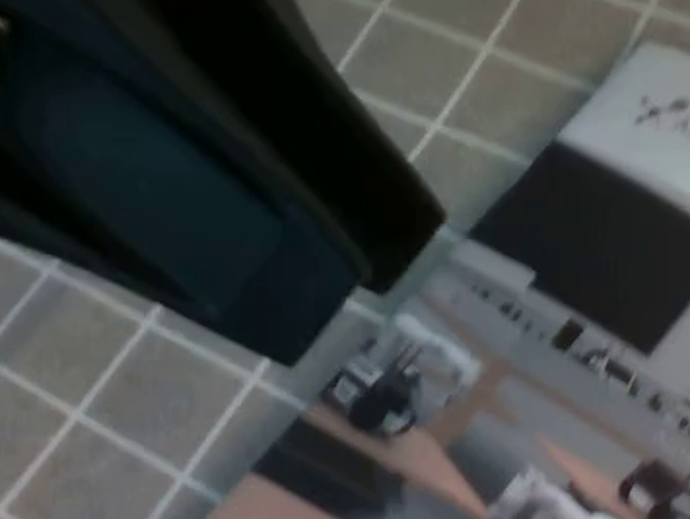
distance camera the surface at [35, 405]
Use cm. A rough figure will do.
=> 44
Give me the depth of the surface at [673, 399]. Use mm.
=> 368
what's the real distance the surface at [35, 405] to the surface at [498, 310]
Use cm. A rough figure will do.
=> 17
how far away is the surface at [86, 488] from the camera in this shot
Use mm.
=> 415
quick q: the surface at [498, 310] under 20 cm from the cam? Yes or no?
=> No
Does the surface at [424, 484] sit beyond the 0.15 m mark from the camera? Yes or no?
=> Yes
